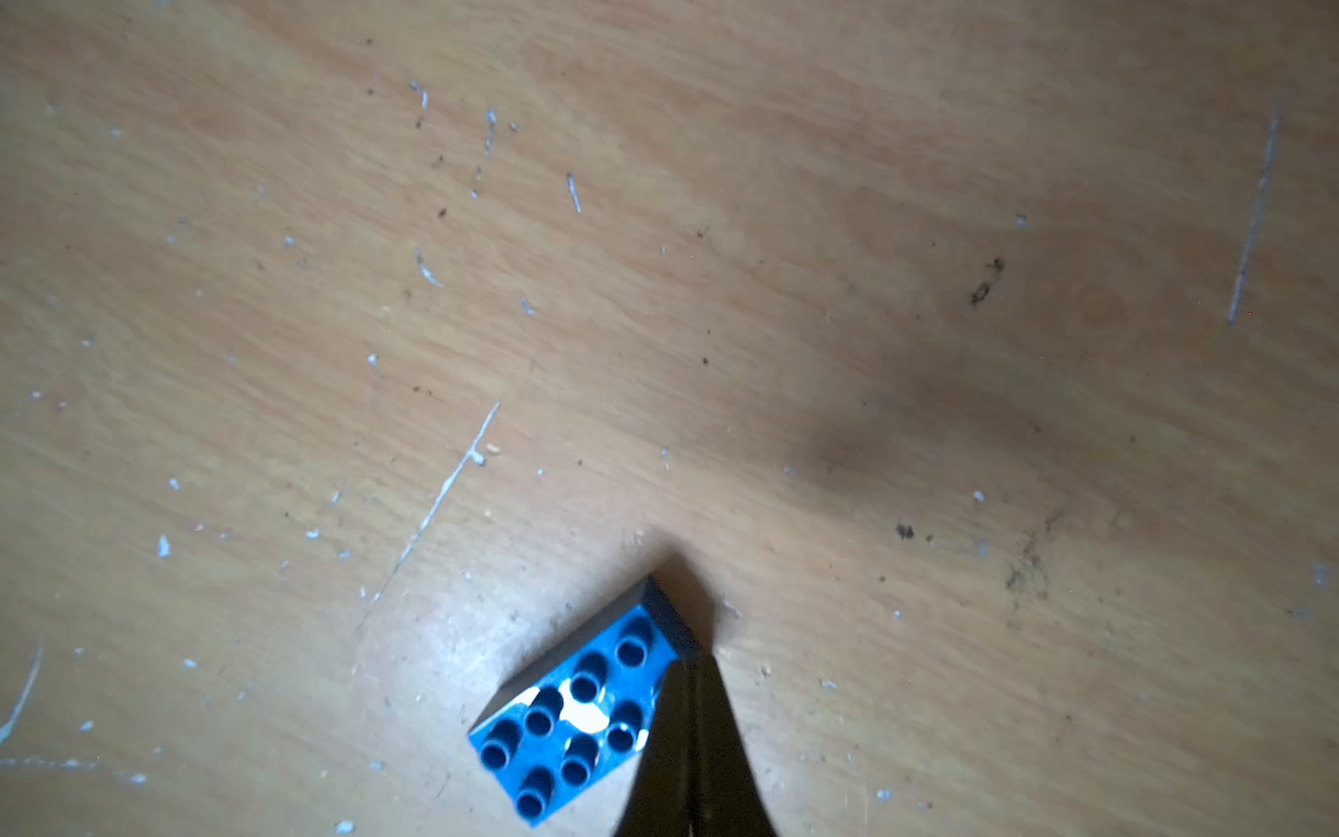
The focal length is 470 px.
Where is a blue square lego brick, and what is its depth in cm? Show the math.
Location: (565, 722)
Endpoints: (495, 775), (688, 630)
Size in the image = sqrt((688 - 495)^2 + (775 - 630)^2) = 241 px
Actual size ≈ 6.5 cm
Depth = focal length * actual size / size in the image = 470 * 6.5 / 241 = 12.7 cm
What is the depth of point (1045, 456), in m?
0.130
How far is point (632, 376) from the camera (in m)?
0.137
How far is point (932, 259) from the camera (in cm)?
12.9
